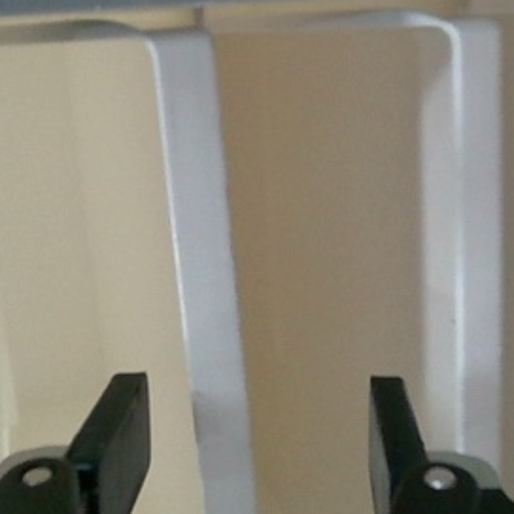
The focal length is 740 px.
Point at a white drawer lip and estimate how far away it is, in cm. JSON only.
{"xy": [205, 288], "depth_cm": 14.8}
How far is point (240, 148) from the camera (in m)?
0.258
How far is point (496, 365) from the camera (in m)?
0.177
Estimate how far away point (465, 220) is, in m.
0.169
